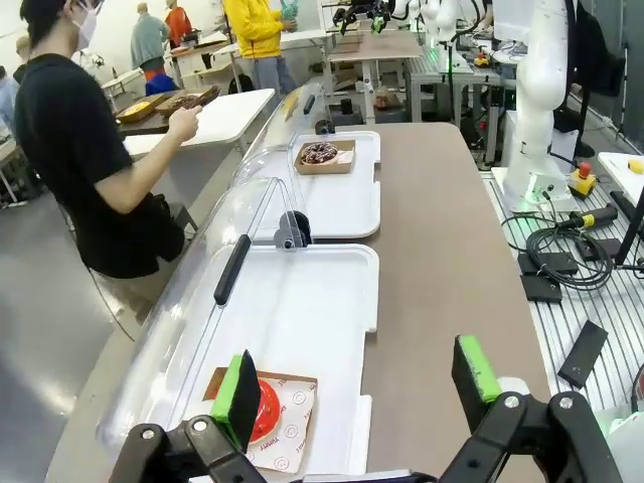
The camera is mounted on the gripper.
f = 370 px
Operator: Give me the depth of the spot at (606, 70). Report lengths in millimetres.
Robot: 1485 mm
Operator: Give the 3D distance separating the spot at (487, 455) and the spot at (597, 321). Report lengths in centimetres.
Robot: 75.6 cm
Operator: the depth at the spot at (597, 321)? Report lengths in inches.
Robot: 23.6 in
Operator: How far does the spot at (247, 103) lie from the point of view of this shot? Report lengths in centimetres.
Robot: 148.6 cm
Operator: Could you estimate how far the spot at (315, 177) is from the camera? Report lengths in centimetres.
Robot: 84.8 cm
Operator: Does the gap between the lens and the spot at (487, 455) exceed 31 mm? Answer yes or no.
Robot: yes
